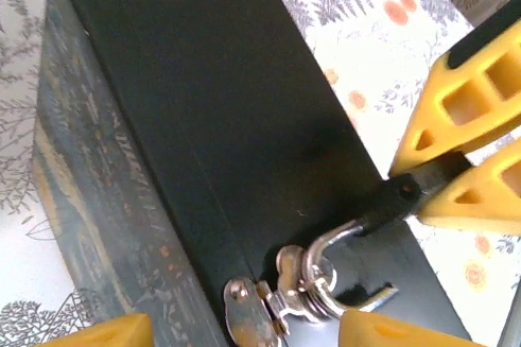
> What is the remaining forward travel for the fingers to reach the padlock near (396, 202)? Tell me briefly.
I'd say 0.036 m.
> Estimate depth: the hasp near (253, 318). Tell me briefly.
It's roughly 0.108 m from the lens.
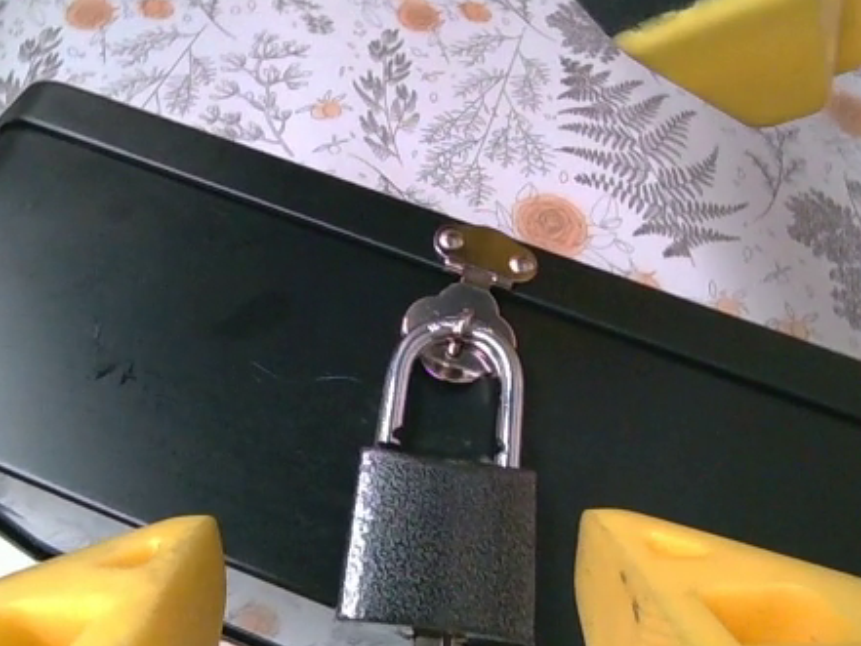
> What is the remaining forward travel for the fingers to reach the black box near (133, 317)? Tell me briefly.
I'd say 0.062 m.
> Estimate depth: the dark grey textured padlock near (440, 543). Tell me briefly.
It's roughly 0.118 m from the lens.
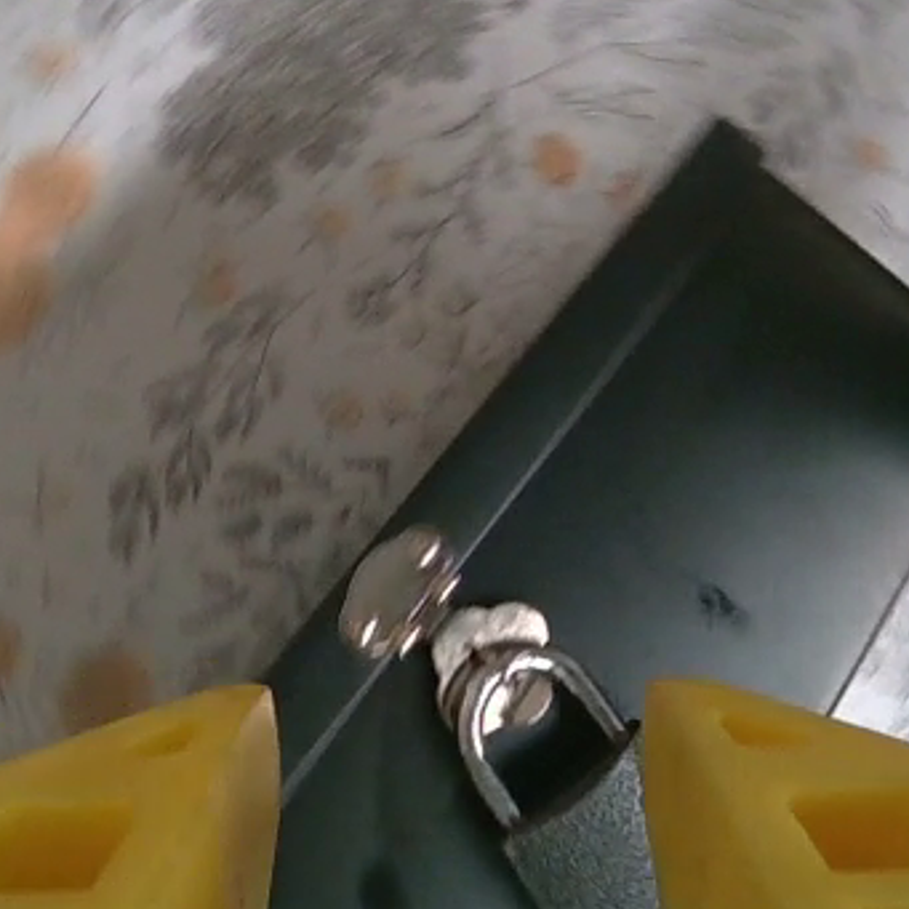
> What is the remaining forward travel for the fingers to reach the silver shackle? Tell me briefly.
I'd say 0.049 m.
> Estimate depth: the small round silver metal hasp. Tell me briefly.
It's roughly 0.172 m from the lens.
